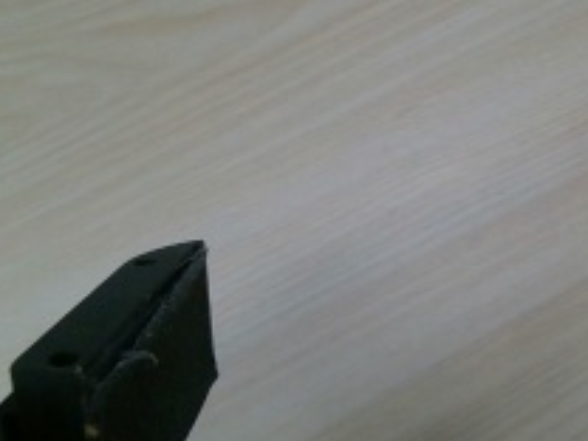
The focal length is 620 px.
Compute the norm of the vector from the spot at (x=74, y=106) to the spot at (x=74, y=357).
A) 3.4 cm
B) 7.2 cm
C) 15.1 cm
C)

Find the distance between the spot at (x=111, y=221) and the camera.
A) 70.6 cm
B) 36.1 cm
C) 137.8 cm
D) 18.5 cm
D)

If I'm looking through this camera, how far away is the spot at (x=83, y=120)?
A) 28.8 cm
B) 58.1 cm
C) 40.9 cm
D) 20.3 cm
D)

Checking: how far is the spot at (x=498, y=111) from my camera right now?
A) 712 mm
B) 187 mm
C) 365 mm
B)

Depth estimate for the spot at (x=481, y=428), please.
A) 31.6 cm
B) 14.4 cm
B)

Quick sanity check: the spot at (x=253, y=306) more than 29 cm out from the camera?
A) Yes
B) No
B)

